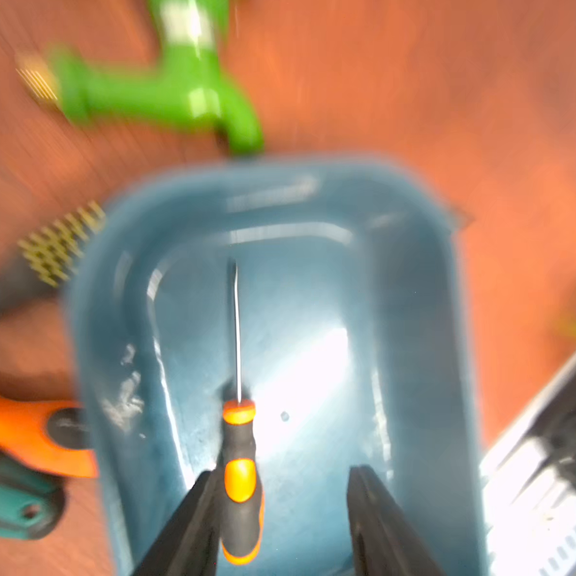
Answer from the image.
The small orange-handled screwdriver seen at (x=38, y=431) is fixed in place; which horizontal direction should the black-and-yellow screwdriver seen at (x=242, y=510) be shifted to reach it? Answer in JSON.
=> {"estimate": "left"}
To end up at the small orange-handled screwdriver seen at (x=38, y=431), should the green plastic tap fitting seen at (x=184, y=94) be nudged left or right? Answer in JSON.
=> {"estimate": "left"}
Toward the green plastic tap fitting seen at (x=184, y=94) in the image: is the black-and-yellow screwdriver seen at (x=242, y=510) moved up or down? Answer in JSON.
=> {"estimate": "up"}
